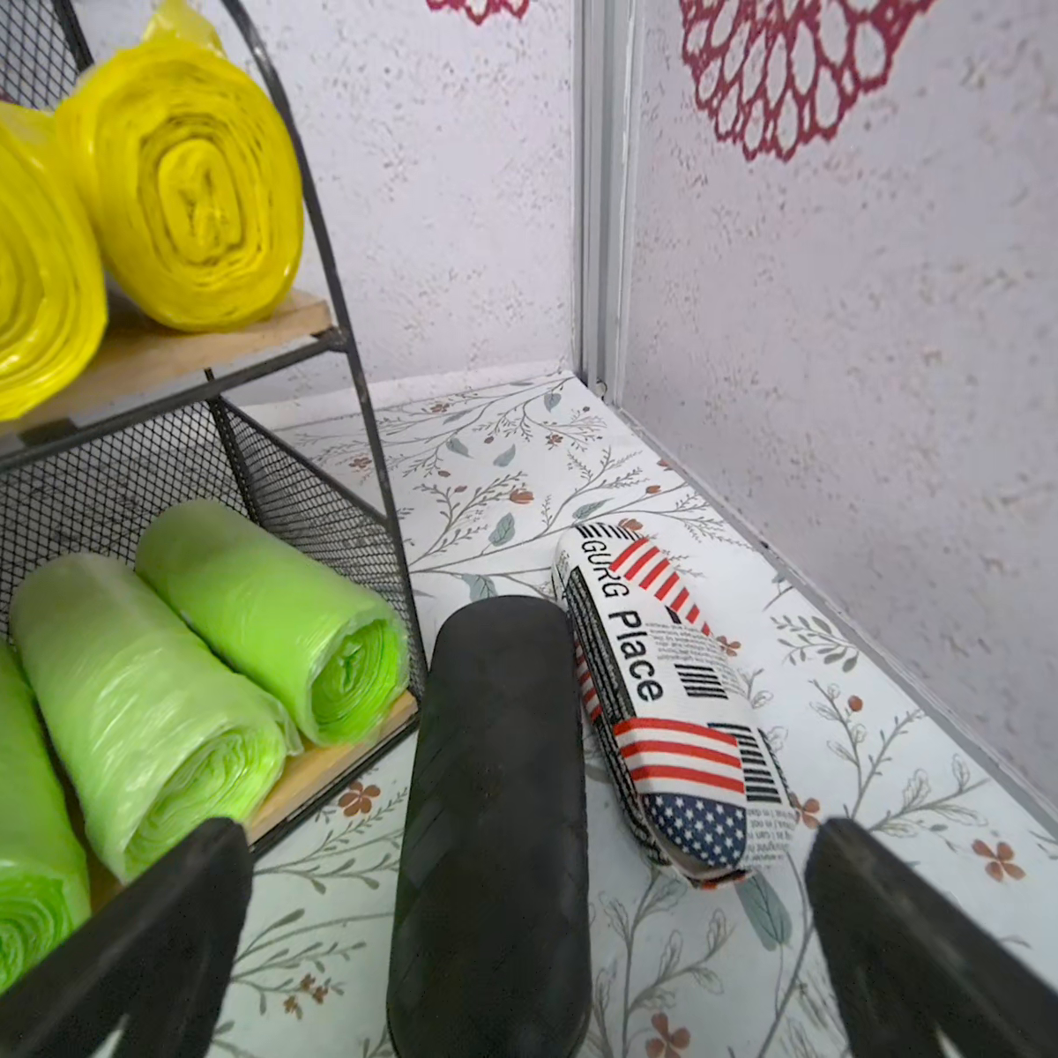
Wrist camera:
How far should the jaws open to grab the flag-print case located at (678, 706)? Answer in a sentence.

The breadth of the flag-print case located at (678, 706) is about 2.4 in.

Actual length of the flag-print case located at (678, 706), please. Answer in a sentence.

Along its longest axis, the flag-print case located at (678, 706) measures 6.0 in.

Tell me how far into the scene the black case located at (493, 778) sits, measured from the camera. Answer in a sentence.

From the viewpoint of this photo, the black case located at (493, 778) is 7.6 in away.

Depth reading at the flag-print case located at (678, 706)? Answer in a sentence.

The flag-print case located at (678, 706) is at a depth of 8.5 in.

